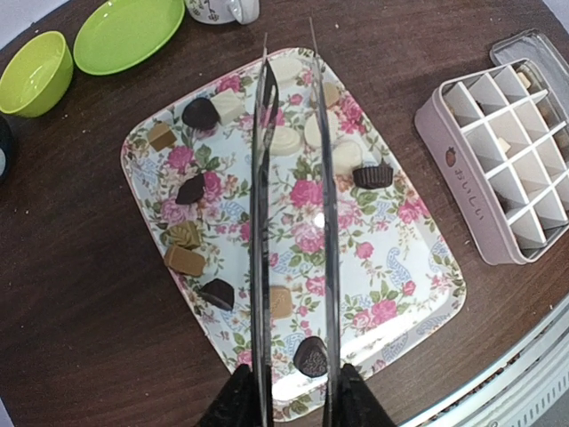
(1) Pretend the robot grabs the pale pink partitioned box located at (462, 178) and brings it to the chocolate located at (372, 174). Does the gripper carry it left or right in the frame?
Solution: left
(2) what move in the camera's directions, left/right, up/down and forward/back, gets the pale pink partitioned box located at (462, 178) to where the rectangular floral-print tray located at (405, 267) is? Use millimeters.
Solution: left by 57 millimeters; down by 80 millimeters; forward by 7 millimeters
(3) When the rectangular floral-print tray located at (405, 267) is moved to the chocolate located at (372, 174), is the motion up or down in the image?
Solution: up
